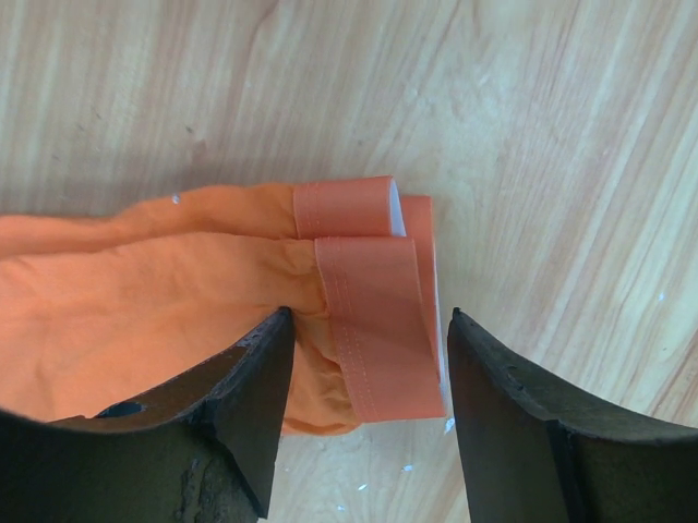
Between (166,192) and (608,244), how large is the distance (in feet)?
0.532

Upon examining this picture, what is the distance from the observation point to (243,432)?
89 millimetres

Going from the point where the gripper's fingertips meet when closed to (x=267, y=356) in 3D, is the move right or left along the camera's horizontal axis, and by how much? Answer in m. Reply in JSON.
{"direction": "left", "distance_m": 0.025}

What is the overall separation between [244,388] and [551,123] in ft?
0.428

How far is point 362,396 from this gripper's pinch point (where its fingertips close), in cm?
2.6

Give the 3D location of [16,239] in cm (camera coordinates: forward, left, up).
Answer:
(16.3, 11.1, 0.7)

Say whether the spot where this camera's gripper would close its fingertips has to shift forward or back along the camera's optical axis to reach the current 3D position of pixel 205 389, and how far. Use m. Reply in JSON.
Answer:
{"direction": "back", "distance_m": 0.063}

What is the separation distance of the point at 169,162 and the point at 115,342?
67mm

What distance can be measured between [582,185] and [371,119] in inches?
3.02

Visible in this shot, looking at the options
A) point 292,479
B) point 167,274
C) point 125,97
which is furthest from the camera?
point 292,479

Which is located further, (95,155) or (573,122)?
(95,155)

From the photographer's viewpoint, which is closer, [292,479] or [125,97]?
[125,97]

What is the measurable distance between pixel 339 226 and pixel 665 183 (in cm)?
11.2

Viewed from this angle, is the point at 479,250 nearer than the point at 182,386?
No

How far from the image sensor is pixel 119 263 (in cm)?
15.3

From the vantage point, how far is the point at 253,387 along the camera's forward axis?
9.6 cm

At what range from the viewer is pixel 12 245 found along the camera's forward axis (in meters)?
0.164

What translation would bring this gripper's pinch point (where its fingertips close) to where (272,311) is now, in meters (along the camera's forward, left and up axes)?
(0.003, 0.031, 0.003)

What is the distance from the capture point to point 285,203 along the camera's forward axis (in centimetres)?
14.8

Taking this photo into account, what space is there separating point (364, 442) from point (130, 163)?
14.2cm

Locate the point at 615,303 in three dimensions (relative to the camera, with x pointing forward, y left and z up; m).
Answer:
(0.164, -0.096, -0.015)

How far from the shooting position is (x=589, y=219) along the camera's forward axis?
0.160m

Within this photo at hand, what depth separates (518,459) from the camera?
7.6cm

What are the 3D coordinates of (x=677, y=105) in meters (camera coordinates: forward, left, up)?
(0.148, -0.108, 0.052)

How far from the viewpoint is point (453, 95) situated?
0.520 ft

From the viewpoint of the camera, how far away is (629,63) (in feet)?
0.486

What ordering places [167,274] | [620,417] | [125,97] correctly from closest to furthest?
[620,417] → [167,274] → [125,97]
